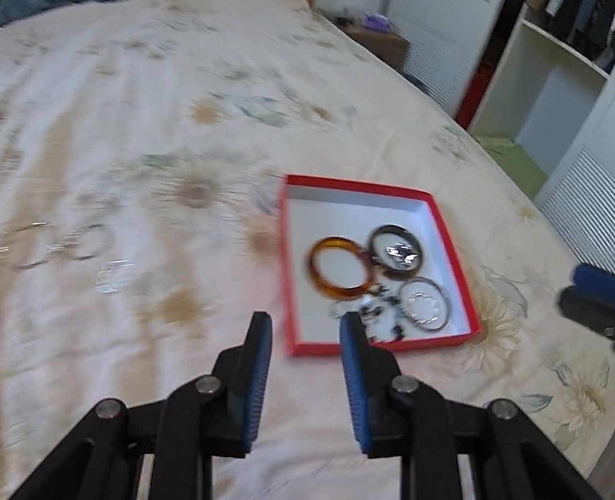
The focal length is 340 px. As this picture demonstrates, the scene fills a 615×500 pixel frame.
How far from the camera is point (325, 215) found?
40.8 cm

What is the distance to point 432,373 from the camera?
0.310 meters

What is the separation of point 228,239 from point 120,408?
0.307 metres

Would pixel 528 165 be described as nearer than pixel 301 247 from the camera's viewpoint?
No

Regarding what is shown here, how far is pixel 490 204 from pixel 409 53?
1551 mm

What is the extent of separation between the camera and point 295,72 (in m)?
0.692

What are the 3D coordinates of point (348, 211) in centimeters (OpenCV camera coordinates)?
(5.2, -4.9, 42.2)

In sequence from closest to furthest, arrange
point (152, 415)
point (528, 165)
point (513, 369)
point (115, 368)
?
point (152, 415), point (115, 368), point (513, 369), point (528, 165)

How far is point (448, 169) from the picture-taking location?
51.1 centimetres

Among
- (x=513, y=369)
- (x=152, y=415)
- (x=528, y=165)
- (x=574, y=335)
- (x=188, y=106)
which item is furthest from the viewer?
(x=528, y=165)

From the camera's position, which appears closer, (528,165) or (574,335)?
(574,335)

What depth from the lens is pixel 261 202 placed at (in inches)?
15.84

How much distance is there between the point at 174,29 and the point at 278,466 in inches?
42.53

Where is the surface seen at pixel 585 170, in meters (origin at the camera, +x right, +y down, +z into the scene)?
(1.024, -0.275, 0.884)

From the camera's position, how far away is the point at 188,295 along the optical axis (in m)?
0.316

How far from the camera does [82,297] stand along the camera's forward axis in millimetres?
288

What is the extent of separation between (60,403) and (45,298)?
11.6 centimetres

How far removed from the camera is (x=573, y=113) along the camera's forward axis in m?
1.219

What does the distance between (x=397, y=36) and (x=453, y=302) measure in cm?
175.1

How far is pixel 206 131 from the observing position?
0.478m

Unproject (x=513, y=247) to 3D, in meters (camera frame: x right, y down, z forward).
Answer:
(0.307, -0.001, 0.431)

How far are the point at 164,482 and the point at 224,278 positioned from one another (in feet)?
0.972
